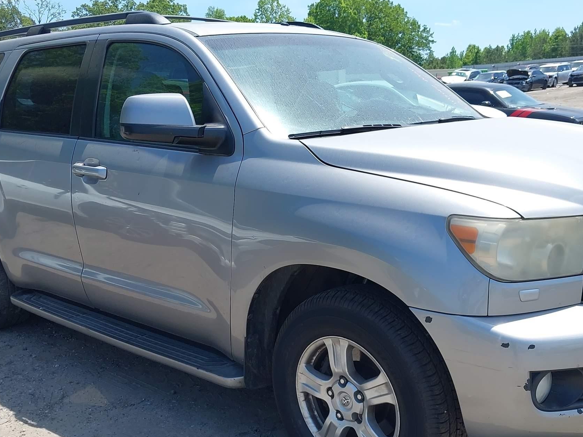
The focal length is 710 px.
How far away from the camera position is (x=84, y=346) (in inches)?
194

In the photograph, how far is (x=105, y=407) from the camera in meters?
3.96

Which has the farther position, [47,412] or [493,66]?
[493,66]

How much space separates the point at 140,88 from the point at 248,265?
131 cm

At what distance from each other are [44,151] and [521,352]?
10.1 ft

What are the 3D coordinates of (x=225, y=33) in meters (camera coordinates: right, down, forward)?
(-0.34, -0.96, 3.76)

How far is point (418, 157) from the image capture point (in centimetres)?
286

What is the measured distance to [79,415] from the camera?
153 inches

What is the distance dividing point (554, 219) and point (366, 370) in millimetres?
995

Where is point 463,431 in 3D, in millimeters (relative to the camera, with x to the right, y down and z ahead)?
(666, 823, 2688)

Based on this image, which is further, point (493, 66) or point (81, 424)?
point (493, 66)

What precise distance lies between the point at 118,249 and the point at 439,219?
6.30ft

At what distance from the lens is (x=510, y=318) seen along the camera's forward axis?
245 cm

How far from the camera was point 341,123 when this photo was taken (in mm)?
3398

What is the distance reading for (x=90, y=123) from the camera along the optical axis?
160 inches

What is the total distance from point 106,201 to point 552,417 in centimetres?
245

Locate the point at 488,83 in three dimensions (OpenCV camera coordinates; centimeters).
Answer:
(384, -262, 1395)

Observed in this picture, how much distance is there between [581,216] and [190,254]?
1.75 meters

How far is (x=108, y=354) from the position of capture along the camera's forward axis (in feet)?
15.6

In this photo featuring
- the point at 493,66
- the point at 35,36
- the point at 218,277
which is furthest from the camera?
the point at 493,66

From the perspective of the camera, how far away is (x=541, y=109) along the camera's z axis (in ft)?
41.9

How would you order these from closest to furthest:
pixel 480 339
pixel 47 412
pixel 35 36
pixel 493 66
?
pixel 480 339
pixel 47 412
pixel 35 36
pixel 493 66

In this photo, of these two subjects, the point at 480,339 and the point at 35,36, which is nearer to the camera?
the point at 480,339
